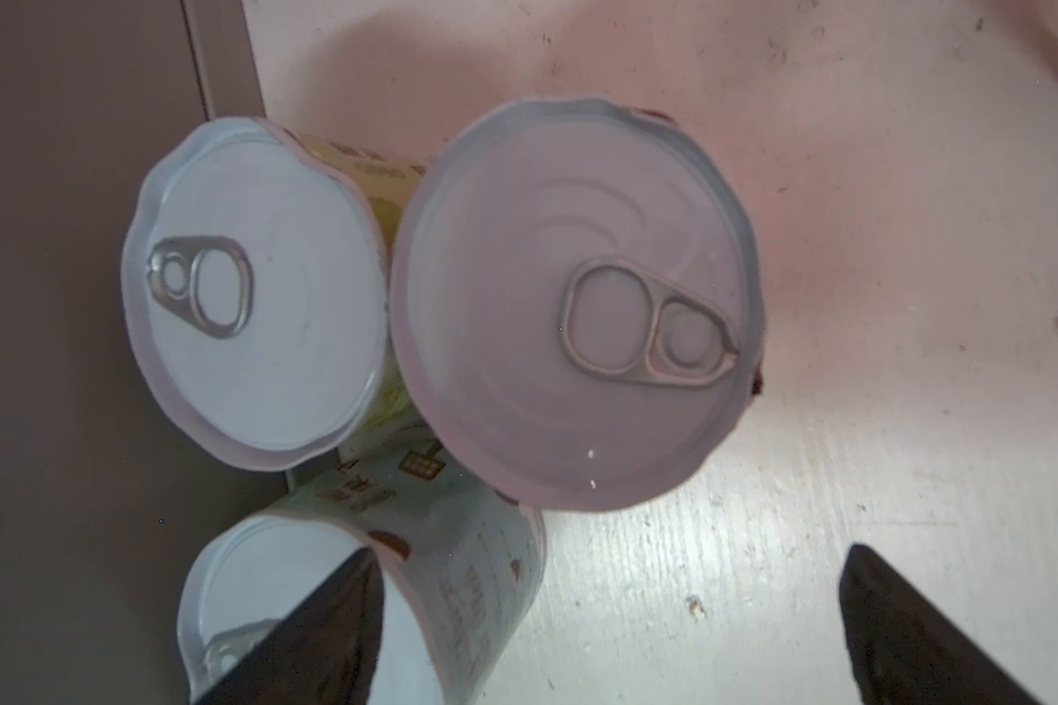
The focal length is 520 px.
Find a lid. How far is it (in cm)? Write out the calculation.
Pixel: (579, 313)
Endpoints: (568, 101), (585, 510)
Size in the image = √((585 − 568)² + (510 − 101)²) = 409 px
Actual size ≈ 7.4 cm
Depth = focal length × actual size ÷ size in the image = 520 × 7.4 ÷ 409 = 9.4 cm
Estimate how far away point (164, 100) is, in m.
0.16
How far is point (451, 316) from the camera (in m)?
0.10
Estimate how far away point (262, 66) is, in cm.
18.7
